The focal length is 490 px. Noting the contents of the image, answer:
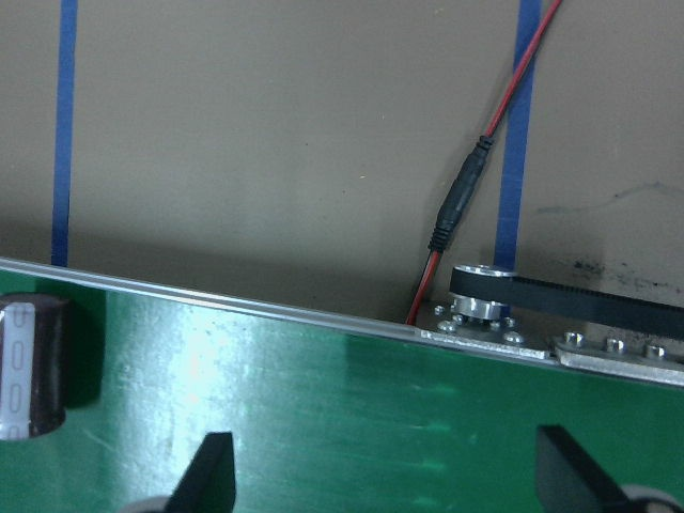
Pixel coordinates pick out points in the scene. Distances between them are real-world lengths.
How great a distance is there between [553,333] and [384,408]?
0.094 m

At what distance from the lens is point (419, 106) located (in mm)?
245

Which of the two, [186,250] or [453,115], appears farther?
[186,250]

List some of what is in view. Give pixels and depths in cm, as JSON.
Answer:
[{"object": "capacitor", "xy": [27, 369], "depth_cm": 19.5}]

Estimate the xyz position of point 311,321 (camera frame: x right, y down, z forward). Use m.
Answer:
(-0.014, 0.026, 0.192)

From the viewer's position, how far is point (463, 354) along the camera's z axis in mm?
183

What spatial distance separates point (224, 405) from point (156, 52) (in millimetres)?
188

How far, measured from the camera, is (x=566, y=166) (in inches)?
9.29

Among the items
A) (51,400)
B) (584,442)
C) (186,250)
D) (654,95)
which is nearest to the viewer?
(584,442)

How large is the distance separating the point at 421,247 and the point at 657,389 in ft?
0.381

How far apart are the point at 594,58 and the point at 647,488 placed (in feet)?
0.607

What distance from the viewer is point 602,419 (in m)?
0.177

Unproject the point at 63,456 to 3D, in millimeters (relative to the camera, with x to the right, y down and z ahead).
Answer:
(-126, 90, 218)

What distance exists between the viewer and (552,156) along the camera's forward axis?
0.777ft

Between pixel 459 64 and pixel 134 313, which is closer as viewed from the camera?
pixel 134 313

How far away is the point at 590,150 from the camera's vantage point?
0.768 feet

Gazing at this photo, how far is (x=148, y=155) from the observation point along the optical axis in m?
0.268

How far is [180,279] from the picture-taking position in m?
0.269
